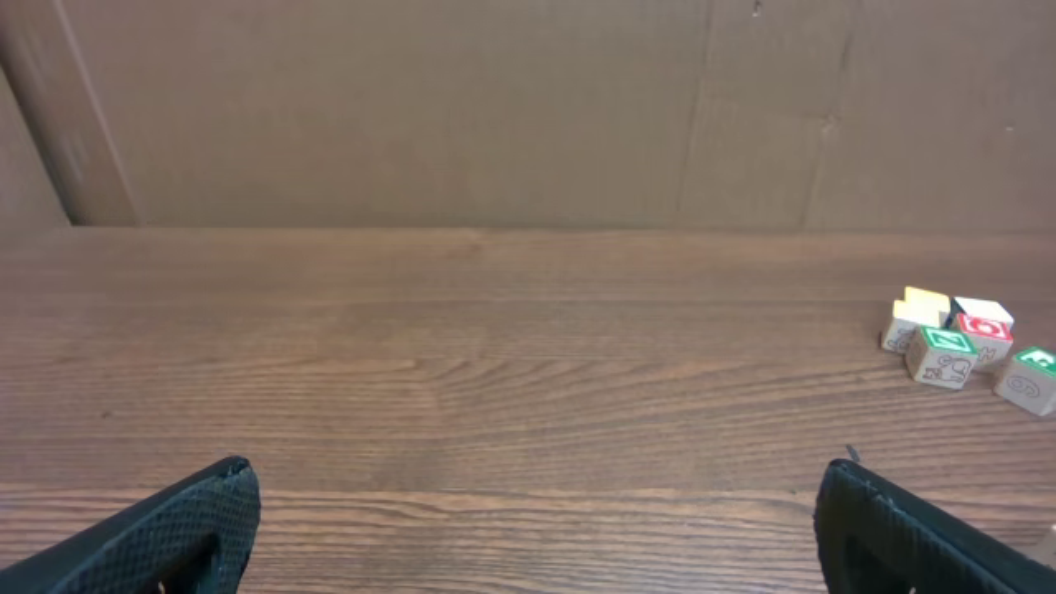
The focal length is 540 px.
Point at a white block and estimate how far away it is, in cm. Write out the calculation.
Position in the image: (911, 319)
Opposite edges: (902, 352), (916, 309)
Apparent span = sqrt((916 - 902)**2 + (352 - 309)**2) = 45 px
True span ~ 3.5 cm
Distance = focal length * true span / apparent span = 540 * 3.5 / 45 = 42.0 cm
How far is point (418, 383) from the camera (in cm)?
37.7
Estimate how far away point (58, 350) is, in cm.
40.7
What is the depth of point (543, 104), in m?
0.560
